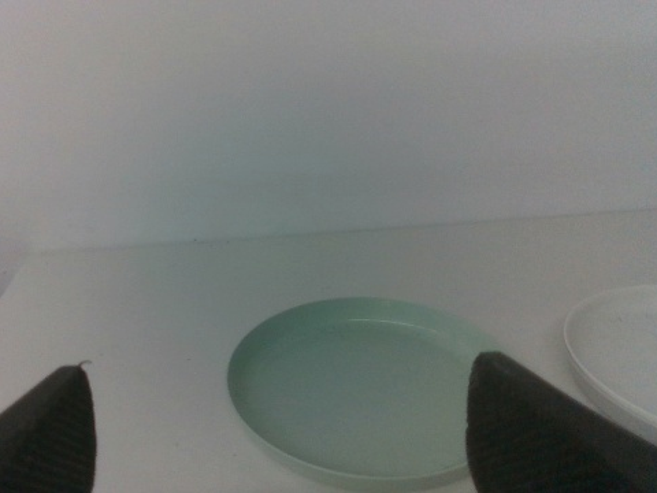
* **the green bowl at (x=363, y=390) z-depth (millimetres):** 411
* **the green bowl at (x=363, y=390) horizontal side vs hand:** right
